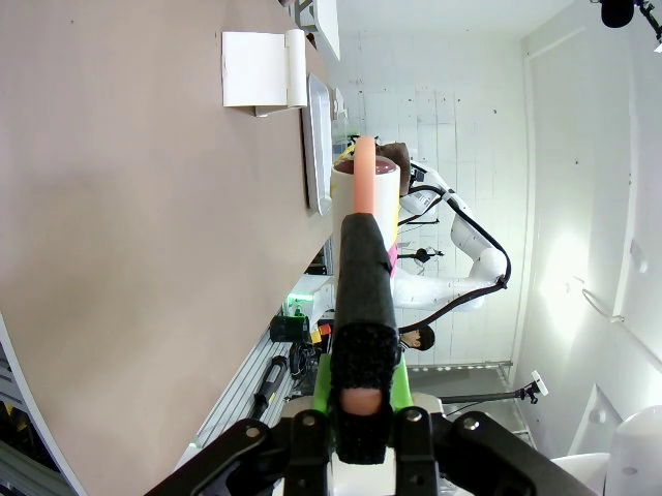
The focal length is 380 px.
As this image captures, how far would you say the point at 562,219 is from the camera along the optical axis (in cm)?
286.8

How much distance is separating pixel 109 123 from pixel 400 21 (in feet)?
12.417

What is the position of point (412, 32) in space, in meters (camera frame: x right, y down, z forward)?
(0.848, -2.323, 3.408)

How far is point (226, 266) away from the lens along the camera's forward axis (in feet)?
1.476

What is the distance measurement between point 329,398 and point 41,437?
0.197 meters

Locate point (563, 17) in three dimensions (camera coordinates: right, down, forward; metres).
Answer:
(1.925, -1.968, 2.238)

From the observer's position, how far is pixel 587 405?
7.328 feet

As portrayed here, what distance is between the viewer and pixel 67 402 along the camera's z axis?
18.6 centimetres

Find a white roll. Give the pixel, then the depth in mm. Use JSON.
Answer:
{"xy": [385, 197], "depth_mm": 197}

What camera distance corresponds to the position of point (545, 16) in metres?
2.484

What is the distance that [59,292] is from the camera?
0.629 feet

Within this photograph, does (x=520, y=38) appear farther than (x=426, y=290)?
Yes

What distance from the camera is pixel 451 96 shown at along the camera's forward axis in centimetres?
352.2

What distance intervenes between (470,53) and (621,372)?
3272mm

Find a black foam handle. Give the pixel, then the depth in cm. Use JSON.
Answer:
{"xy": [364, 300], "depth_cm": 11.4}

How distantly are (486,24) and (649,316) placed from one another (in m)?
2.973

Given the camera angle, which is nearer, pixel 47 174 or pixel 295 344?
pixel 47 174

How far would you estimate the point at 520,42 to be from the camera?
3191 mm

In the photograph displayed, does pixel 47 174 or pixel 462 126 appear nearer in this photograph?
pixel 47 174
